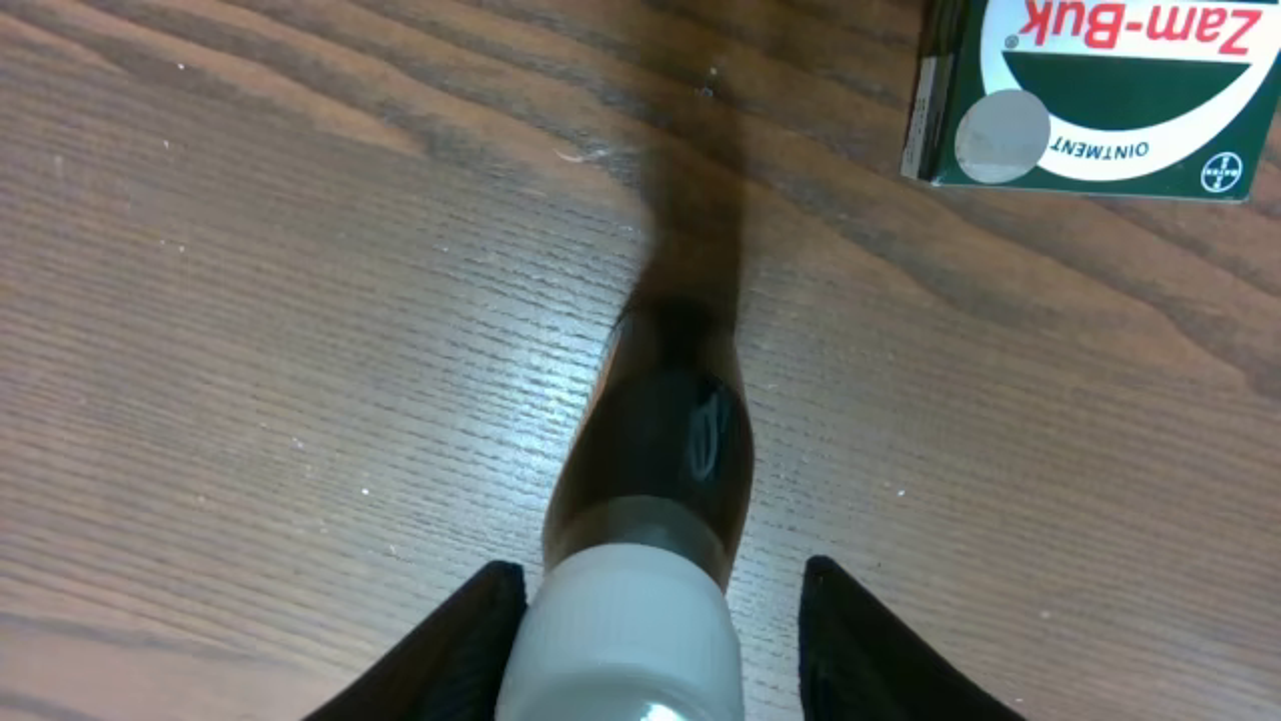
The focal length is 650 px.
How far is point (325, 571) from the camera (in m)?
0.21
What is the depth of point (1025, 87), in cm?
12.4
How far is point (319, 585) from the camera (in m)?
0.21
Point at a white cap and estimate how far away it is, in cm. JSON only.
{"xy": [625, 651], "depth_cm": 7.2}
